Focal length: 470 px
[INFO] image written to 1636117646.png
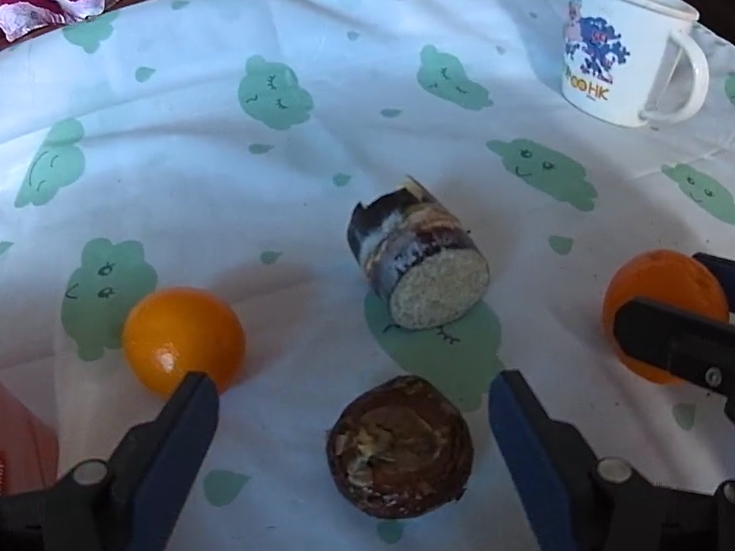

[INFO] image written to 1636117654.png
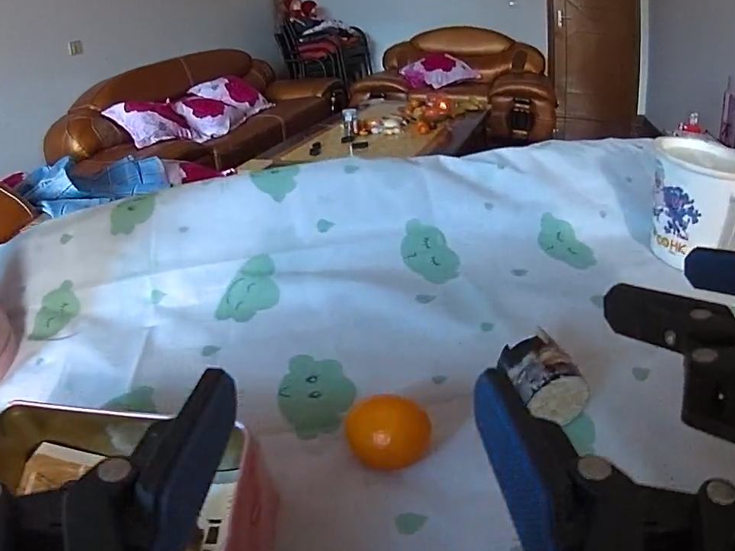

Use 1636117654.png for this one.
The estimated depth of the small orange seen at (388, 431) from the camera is one hundred ninety-six millimetres.
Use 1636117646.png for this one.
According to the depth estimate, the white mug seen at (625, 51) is two hundred thirty-five millimetres from the camera.
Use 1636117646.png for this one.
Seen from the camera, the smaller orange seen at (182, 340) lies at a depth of one hundred twenty-five millimetres.
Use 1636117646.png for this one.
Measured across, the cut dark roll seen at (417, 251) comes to thirty-seven millimetres.
